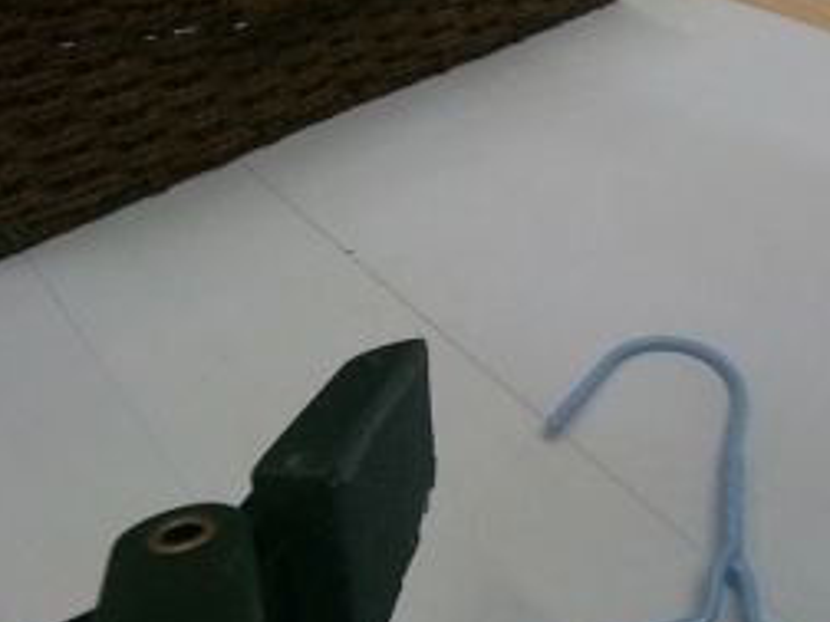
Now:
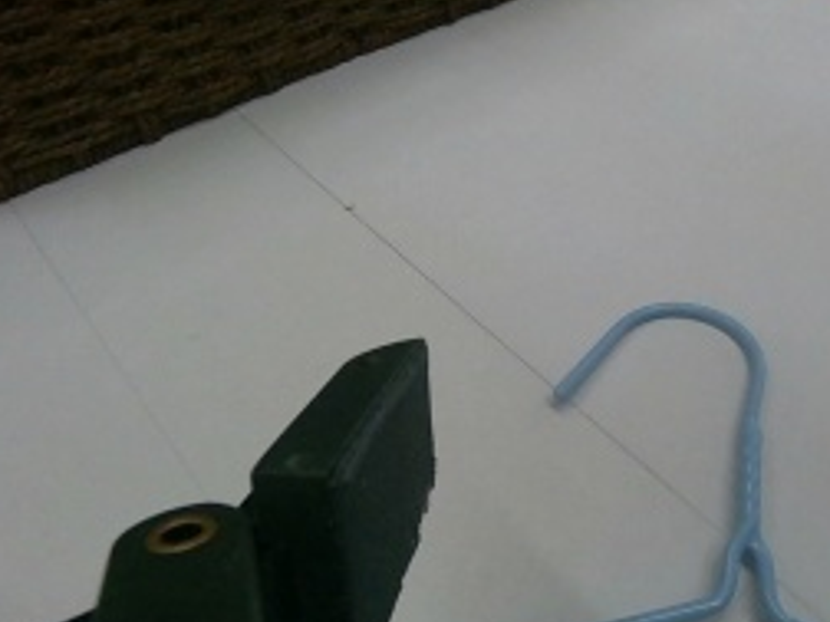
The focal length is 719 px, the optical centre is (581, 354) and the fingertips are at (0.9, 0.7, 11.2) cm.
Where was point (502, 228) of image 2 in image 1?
[495, 268]
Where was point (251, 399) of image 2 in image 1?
[257, 436]
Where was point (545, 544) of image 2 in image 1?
[537, 570]
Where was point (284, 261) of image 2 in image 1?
[288, 304]
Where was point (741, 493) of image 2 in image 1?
[725, 516]
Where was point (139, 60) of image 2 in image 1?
[148, 116]
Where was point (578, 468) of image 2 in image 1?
[569, 497]
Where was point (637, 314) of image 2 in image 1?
[625, 347]
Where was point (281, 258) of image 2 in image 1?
[285, 301]
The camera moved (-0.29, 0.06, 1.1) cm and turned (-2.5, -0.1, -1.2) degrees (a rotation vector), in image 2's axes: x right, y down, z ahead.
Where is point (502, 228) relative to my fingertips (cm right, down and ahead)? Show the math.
Same point in image 1: (495, 268)
Lens distortion: small
Corrected for the turn = (495, 268) rotated by (2.5, 0.1, 1.2) degrees = (498, 234)
Shift in y = 234 − 228 = 6 px, too small to triangulate
Estimated depth ≈ 25.9 cm
Right of the camera = (x − centre x) × depth ÷ focal length = (502 − 581) × 25.9 ÷ 719 = -2.8 cm
Down from the camera = (y − centre y) × depth ÷ focal length = (228 − 354) × 25.9 ÷ 719 = -4.5 cm
Offset = (right, down, depth) − fingertips = (-2.8, -4.5, 25.9) − (0.9, 0.7, 11.2) = (-3.7, -5.2, 14.7) cm
Would closing now pinch that exact spot? no
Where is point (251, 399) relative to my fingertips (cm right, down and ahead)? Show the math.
Same point in image 1: (257, 436)
Lens distortion: small
Corrected for the turn = (257, 436) rotated by (2.5, 0.1, 1.2) degrees = (258, 398)
Shift in x = 258 − 251 = 7 px, too small to triangulate
Estimated depth ≈ 21.0 cm
Right of the camera = (x − centre x) × depth ÷ focal length = (251 − 581) × 21.0 ÷ 719 = -9.6 cm
Down from the camera = (y − centre y) × depth ÷ focal length = (399 − 354) × 21.0 ÷ 719 = 1.3 cm
Offset = (right, down, depth) − fingertips = (-9.6, 1.3, 21.0) − (0.9, 0.7, 11.2) = (-10.5, 0.6, 9.8) cm
Would closing now pinch that exact spot? no
